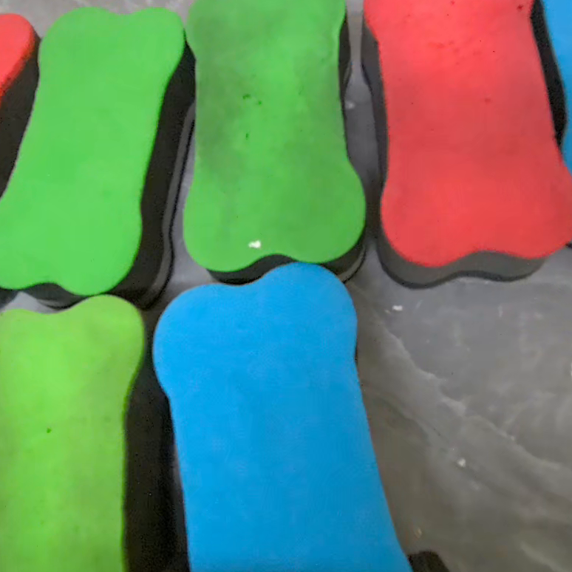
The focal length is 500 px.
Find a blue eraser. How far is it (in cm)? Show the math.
Location: (279, 447)
Opposite edges: (183, 510), (383, 488)
Size in the image = √((383 - 183)² + (510 - 488)²) = 201 px
Actual size ≈ 3.4 cm
Distance from the camera = focal length × actual size / size in the image = 500 × 3.4 / 201 = 8.5 cm
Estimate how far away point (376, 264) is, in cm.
11.8
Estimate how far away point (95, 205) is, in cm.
10.9
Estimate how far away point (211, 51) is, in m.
0.116
